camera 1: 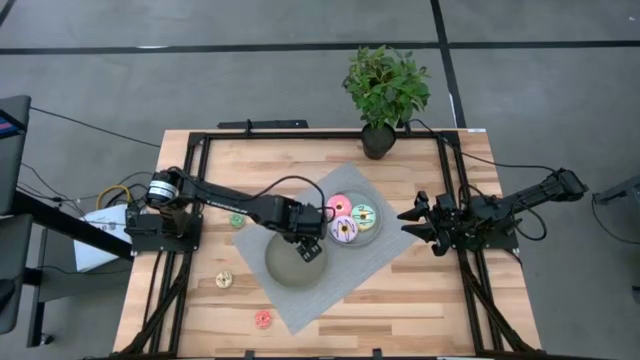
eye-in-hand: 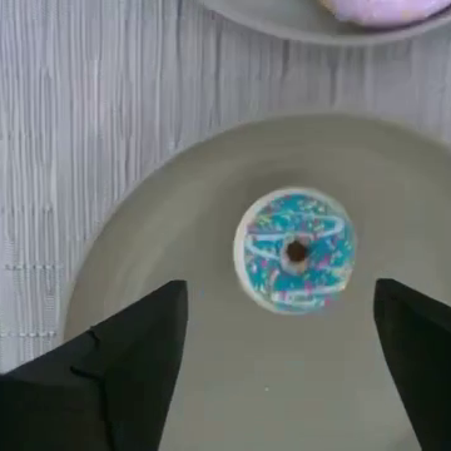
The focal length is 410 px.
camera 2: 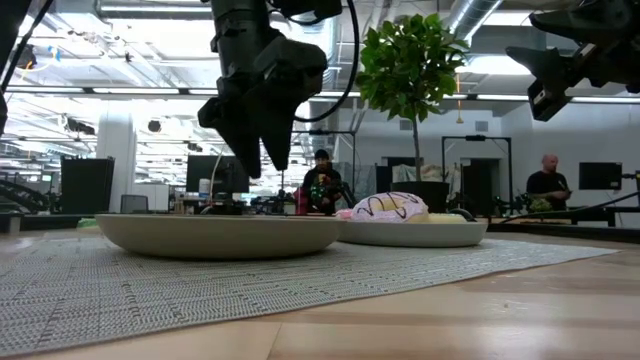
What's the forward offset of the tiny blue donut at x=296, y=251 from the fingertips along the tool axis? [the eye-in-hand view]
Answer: 0.053 m more.
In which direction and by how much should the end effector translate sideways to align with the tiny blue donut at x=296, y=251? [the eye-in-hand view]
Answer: Estimate: 0.009 m right.
